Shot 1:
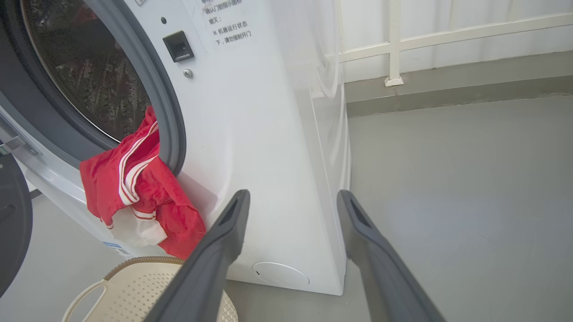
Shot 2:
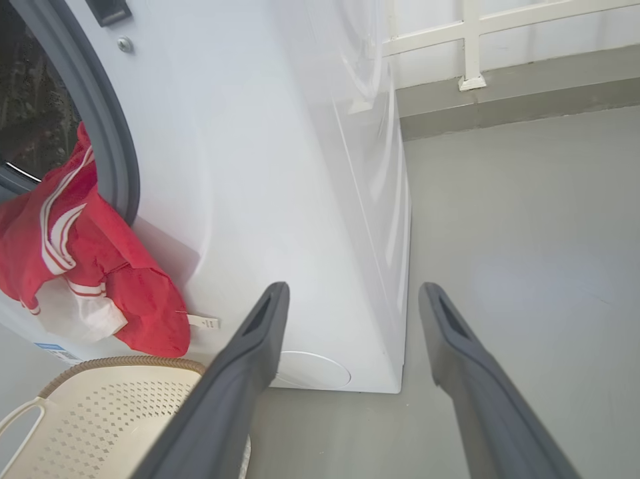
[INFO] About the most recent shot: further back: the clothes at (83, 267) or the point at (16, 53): The point at (16, 53)
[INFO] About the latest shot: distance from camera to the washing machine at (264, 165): 18.6 centimeters
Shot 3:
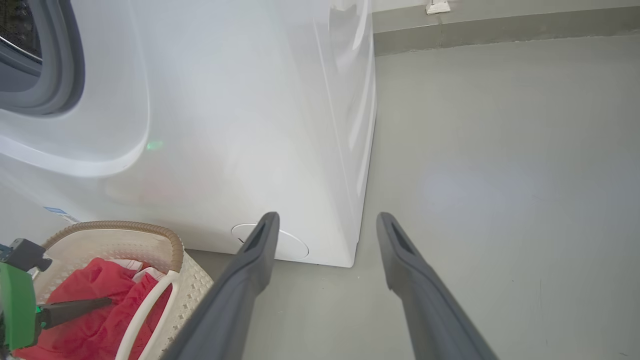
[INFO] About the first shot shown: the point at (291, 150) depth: 18.7 centimeters
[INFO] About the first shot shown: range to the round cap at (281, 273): 35.8 centimeters
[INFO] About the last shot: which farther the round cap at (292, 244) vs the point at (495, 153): The point at (495, 153)
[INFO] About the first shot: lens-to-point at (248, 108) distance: 17.4 centimeters
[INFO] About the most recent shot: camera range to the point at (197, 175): 21.6 centimeters
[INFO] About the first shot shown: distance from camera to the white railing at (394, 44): 72.7 centimeters
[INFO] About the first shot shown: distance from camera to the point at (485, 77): 69.7 centimeters
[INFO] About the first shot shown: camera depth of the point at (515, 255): 36.5 centimeters
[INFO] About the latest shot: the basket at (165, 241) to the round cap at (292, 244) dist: 15.9 centimeters
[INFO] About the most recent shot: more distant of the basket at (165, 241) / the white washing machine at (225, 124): The basket
